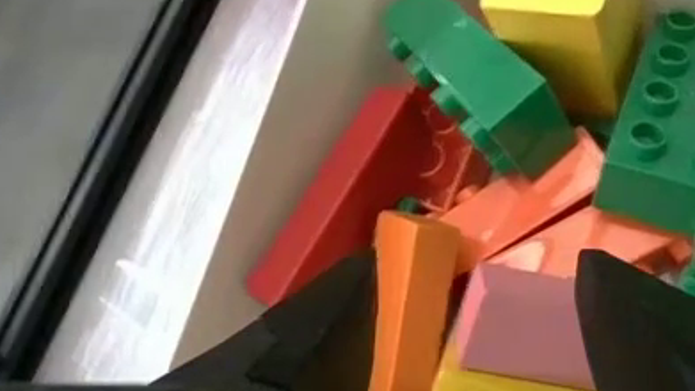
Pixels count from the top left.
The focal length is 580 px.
How far is point (x=571, y=315) to point (x=61, y=59) (inches)? Round it.
=> 82
Please compute the straight-line distance between point (x=178, y=47) and point (x=615, y=38). Measure in inches. Round it.
=> 9
Taking point (x=571, y=315) as the closer one, how much farther is point (x=178, y=47) (inches)? Round it.
=> 7
Please identify which of point (x=436, y=221) and point (x=109, y=54) is nearest the camera.
=> point (x=436, y=221)
For this image, determine the depth of point (x=61, y=59). Measure in inches. Round it.
=> 76
